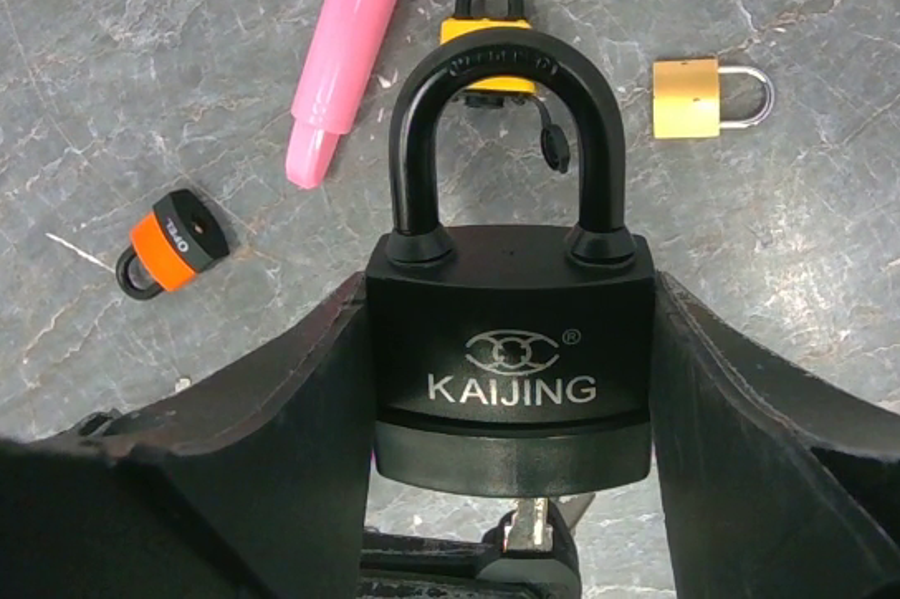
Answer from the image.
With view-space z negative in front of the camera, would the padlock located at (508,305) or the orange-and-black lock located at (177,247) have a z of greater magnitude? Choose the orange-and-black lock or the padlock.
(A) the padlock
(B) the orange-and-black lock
(B) the orange-and-black lock
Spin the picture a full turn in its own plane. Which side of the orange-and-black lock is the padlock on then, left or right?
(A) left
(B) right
(B) right
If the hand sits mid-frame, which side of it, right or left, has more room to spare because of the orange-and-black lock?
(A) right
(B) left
(A) right
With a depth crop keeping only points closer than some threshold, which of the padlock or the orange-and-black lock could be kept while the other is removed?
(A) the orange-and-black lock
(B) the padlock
(B) the padlock
